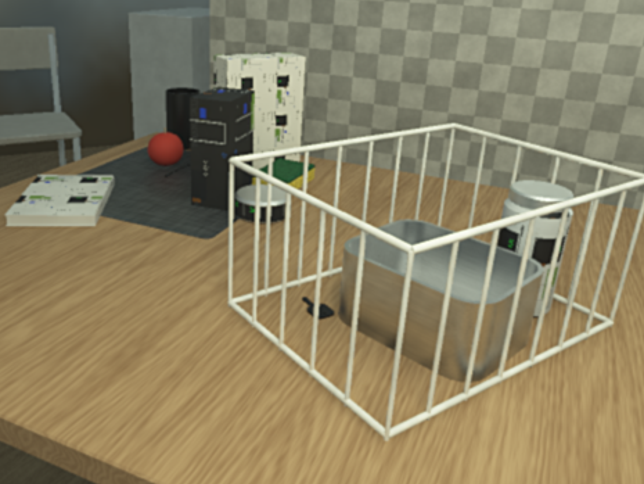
What's the z-distance of the book near <61, 201> from the camera? [centimetres] No need to be exact. Say it as you would aloud.
Eighty-eight centimetres.
What's the z-distance of the surface at <276, 100> from the camera? [centimetres] No need to be exact. Say it as you would aloud.
One hundred nine centimetres.
What's the z-distance of the can near <248, 199> from the camera? [centimetres] No need to be exact. Say it as you would aloud.
Eighty-nine centimetres.
What's the z-distance of the box near <219, 142> from the camera? [centimetres] No need to be exact. Say it as you would aloud.
Ninety centimetres.
What's the z-distance of the surface at <615, 100> from the camera? [centimetres] No need to be exact. Say it as you would aloud.
One hundred twenty-five centimetres.
